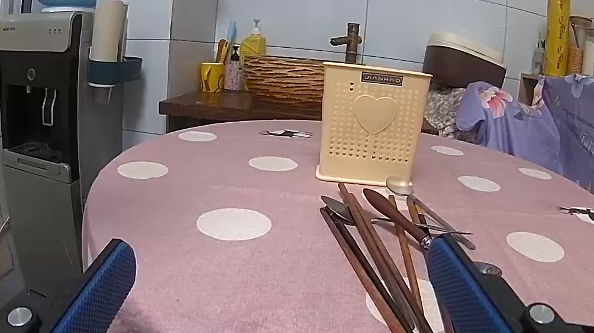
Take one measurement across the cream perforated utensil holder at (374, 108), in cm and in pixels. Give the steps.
True size ≈ 13.0 cm
Edges: (322, 120), (421, 130)
Size in pixels = √((421 − 322)² + (130 − 120)²) = 100 px
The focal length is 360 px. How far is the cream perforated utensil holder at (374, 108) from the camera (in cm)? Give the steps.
Distance = focal length × true size ÷ size in pixels = 360 × 13.0 ÷ 100 = 46.8 cm
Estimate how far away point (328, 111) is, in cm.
45.7
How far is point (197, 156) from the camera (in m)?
0.537
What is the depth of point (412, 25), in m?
1.289
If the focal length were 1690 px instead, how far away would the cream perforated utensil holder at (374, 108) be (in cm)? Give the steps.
Distance = focal length × true size ÷ size in pixels = 1690 × 13.0 ÷ 100 = 219.7 cm
